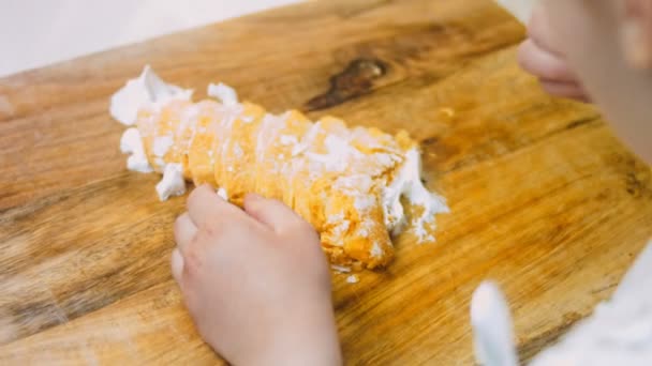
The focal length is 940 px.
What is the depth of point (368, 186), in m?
0.338
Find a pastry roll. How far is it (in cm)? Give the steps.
Pixel: (282, 164)
Edges: (112, 106), (433, 215)
Size in the image = sqrt((433 - 112)^2 + (215 - 106)^2) = 339 px
True size ≈ 12.5 cm
Distance from the camera = focal length * true size / size in the image = 940 * 12.5 / 339 = 34.7 cm
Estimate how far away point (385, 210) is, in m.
0.342
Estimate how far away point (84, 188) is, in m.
0.353
